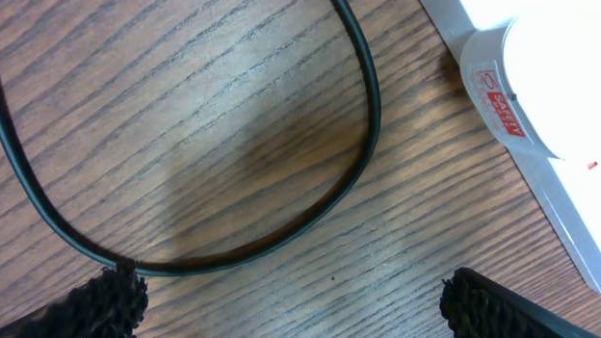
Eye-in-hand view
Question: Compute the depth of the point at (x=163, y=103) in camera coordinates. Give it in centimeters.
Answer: Roughly 13.2 centimeters

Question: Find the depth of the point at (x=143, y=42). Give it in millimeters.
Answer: Roughly 127 millimeters

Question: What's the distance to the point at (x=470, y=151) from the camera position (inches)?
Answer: Roughly 5.6 inches

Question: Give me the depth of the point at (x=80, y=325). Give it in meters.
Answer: Roughly 0.068 meters

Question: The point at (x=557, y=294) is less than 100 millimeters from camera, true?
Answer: Nope

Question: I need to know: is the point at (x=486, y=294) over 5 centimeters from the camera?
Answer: Yep

